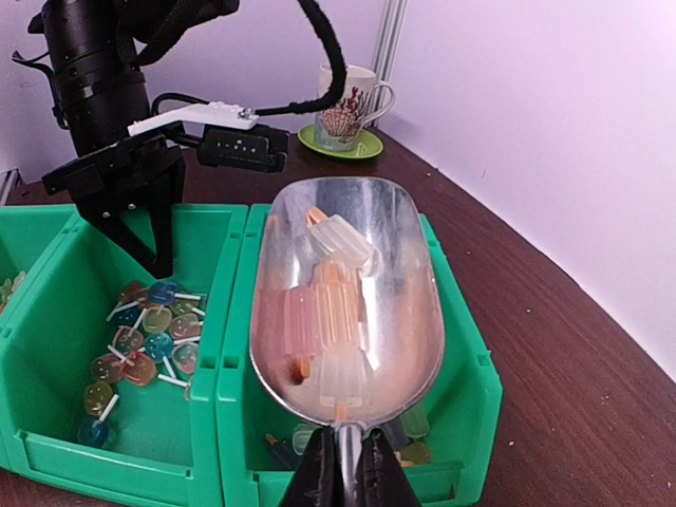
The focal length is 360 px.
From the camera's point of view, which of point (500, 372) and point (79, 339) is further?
point (500, 372)

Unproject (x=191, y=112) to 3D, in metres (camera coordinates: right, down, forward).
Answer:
(-0.087, -0.079, 0.182)

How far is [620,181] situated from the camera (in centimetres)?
39.0

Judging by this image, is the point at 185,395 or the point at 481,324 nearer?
the point at 185,395

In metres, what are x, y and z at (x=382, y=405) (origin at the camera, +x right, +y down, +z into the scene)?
(0.010, 0.040, 0.087)

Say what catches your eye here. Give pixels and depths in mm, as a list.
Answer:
- green saucer (365,149): 621 mm

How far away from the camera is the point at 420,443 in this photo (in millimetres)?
190

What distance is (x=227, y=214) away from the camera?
23.0cm

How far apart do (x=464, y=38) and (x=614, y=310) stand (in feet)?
1.711

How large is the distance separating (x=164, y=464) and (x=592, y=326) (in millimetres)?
484

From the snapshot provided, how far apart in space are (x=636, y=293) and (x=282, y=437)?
0.509 m

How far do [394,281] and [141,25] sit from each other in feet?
0.626

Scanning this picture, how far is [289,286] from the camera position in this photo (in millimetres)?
111

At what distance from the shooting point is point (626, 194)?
38.7 cm

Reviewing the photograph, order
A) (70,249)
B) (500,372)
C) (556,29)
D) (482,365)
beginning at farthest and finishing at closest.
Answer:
(556,29) → (500,372) → (70,249) → (482,365)

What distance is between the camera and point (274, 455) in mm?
171

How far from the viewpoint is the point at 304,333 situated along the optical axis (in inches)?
3.97

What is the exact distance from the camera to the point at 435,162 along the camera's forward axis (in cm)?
68.5
